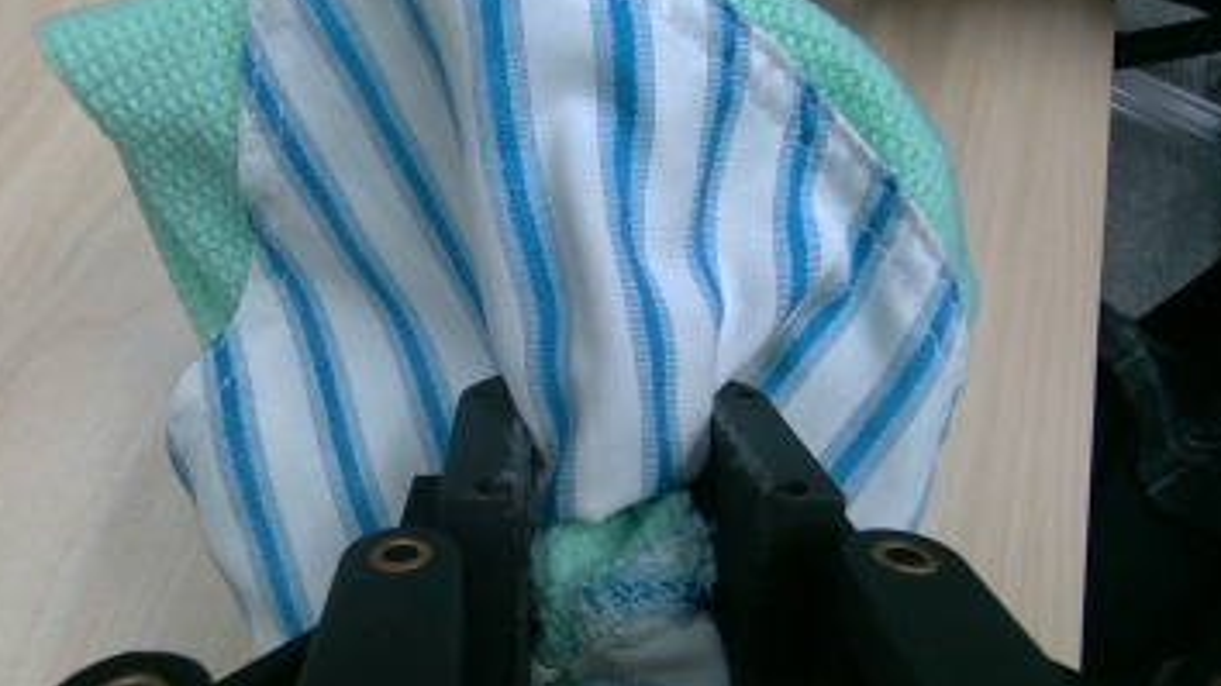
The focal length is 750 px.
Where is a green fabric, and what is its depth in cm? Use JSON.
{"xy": [143, 53], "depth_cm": 10.3}
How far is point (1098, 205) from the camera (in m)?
0.230
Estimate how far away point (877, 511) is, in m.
0.102
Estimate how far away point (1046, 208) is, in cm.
22.5
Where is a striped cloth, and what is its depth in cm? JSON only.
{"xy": [574, 208], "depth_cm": 8.7}
